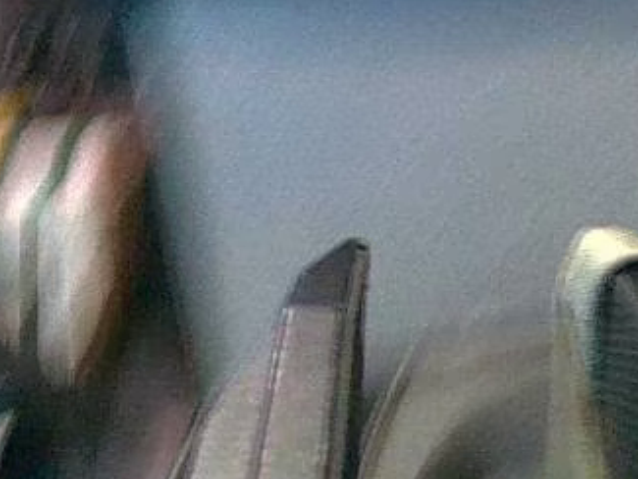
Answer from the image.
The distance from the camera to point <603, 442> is 3.7 inches.
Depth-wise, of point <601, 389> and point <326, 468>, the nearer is point <326, 468>.
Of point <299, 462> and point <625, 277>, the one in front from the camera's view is point <299, 462>.
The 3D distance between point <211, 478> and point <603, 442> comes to 1.9 inches.
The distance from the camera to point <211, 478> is 2.9 inches.
